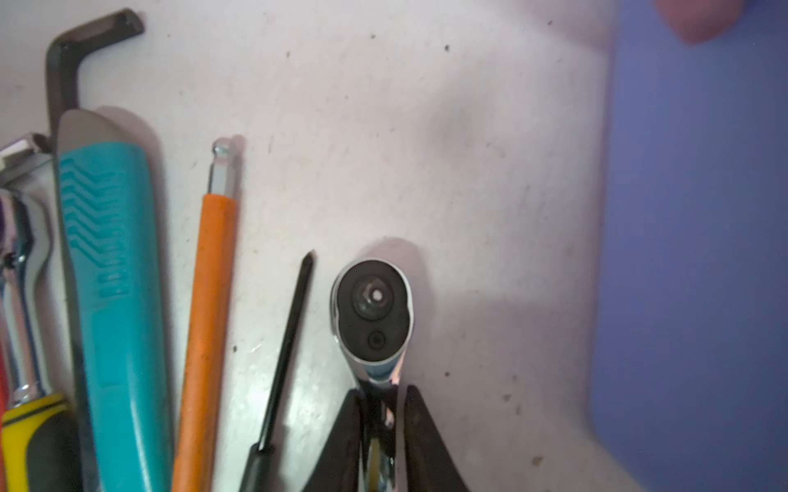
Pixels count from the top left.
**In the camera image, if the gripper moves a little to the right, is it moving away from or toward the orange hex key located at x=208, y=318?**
Away from

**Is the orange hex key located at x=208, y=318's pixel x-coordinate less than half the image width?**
Yes

